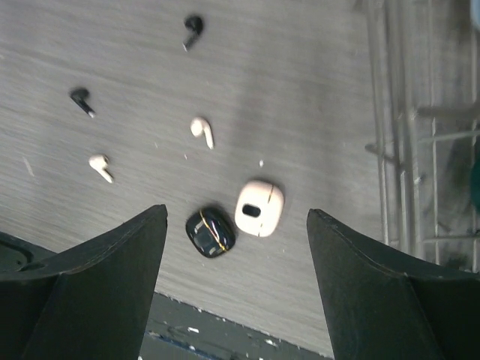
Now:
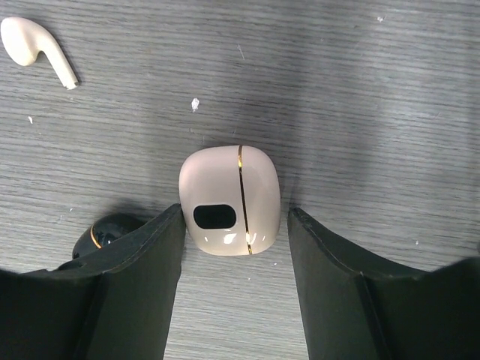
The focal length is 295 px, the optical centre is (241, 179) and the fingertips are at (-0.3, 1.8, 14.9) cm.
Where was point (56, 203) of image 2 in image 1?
[181, 197]
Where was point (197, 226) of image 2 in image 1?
[242, 213]
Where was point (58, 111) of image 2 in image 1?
[199, 155]
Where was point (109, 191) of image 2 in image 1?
[209, 195]
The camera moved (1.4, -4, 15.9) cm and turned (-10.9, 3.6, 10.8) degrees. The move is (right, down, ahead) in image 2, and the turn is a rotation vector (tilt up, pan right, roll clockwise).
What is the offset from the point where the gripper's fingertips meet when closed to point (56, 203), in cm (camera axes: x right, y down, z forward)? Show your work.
Same point in image 1: (181, 197)
Lens distortion: small
Without the rotation = (181, 197) rotated by (10.9, -3.6, -10.8) degrees = (160, 154)
Parallax in x = 160 - 56 = 104 px
Pixels from centre = 160 - 241 = -81 px
Depth = (focal length × move right - pixels from centre × move ahead) / parallax = (295 × 1.4 - (-81) × 15.9) / 104 = (413 - (-1287.9)) / 104 = 1700.9 / 104 = 16.4 cm
Right of the camera = (x - centre x) × depth / focal length = (56 - 241) × 16.4 / 295 = -10.3 cm
Down from the camera = (y - centre y) × depth / focal length = (203 - 179) × 16.4 / 295 = 1.3 cm
Offset = (right, down, depth) - fingertips = (-10.3, 1.3, 16.4) - (-0.3, 1.8, 14.9) = (-10.0, -0.5, 1.5) cm
Between the fingers? no
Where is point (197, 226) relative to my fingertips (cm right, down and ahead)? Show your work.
Same point in image 1: (242, 213)
Lens distortion: small
Without the rotation = (242, 213) rotated by (10.9, -3.6, -10.8) degrees = (225, 158)
Parallax in y = 158 - 226 = -68 px
Pixels from centre = 158 - 179 = -21 px
Depth = (focal length × move down - pixels from centre × move ahead) / parallax = (295 × (-4) - (-21) × 15.9) / (-68) = (-1180 - (-333.9)) / (-68) = -846.1 / (-68) = 12.4 cm
Right of the camera = (x - centre x) × depth / focal length = (197 - 241) × 12.4 / 295 = -1.8 cm
Down from the camera = (y - centre y) × depth / focal length = (226 - 179) × 12.4 / 295 = 2.0 cm
Offset = (right, down, depth) - fingertips = (-1.8, 2.0, 12.4) - (-0.3, 1.8, 14.9) = (-1.5, 0.2, -2.5) cm
Between the fingers? no
